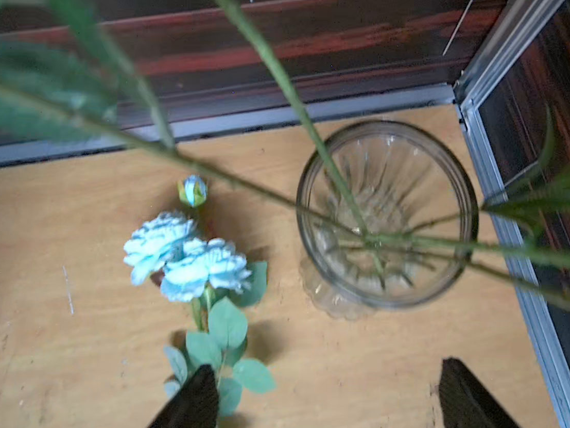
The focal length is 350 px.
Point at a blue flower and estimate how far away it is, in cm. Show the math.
Location: (152, 248)
Edges: (128, 264), (190, 219)
Span in the image = √((190 − 128)² + (264 − 219)²) = 77 px
Actual span ≈ 7.0 cm
Depth = focal length × actual span / span in the image = 350 × 7.0 / 77 = 31.8 cm
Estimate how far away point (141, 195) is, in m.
0.397
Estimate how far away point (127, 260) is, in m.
0.332
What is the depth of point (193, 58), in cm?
34.3
